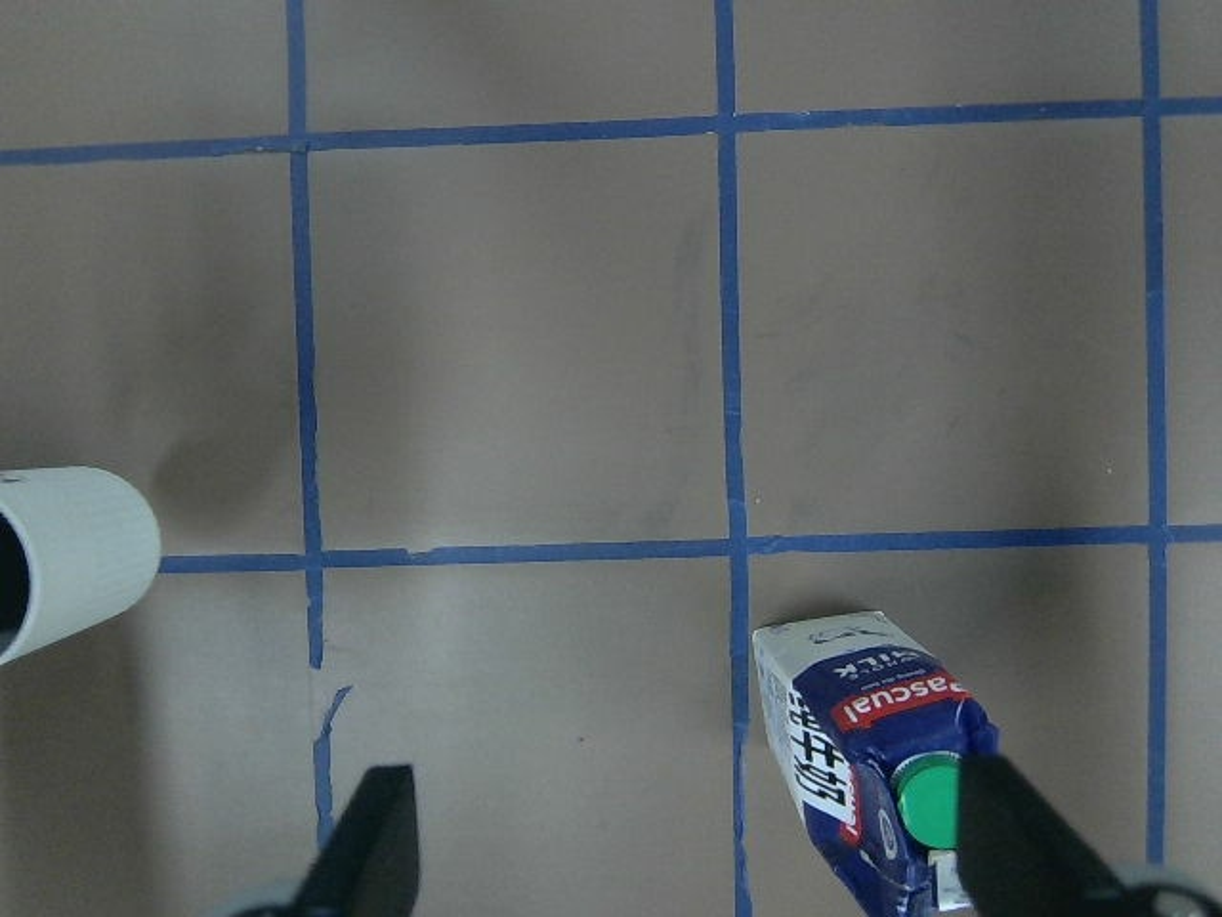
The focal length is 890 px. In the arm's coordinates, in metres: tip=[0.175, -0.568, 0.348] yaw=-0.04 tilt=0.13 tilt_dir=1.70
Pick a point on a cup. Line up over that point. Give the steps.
Cup: at (79, 530)
Going straight down, the gripper lands at: (653, 571)
Gap right in the picture ≈ -0.264 m
Gap up in the picture ≈ 0.035 m
Picture right, in the arm's axes = (cos(yaw), sin(yaw)) = (cos(-0.04), sin(-0.04)) = (0.999, -0.040)
Picture up, in the arm's axes = (-sin(yaw), cos(yaw)) = (0.040, 0.999)
Move = gap right * picture right + gap up * picture up = -0.264 * (0.999, -0.040) + 0.035 * (0.040, 0.999) = (-0.262, 0.046) m
Goal = tip + move = (0.175, -0.568) + (-0.262, 0.046) = (-0.087, -0.522) m
Distance to move = sqrt((-0.262)^2 + 0.046^2) = 0.266 m
Lined up before the move (within 0.02 m)? 0.266 >= 0.02, so no
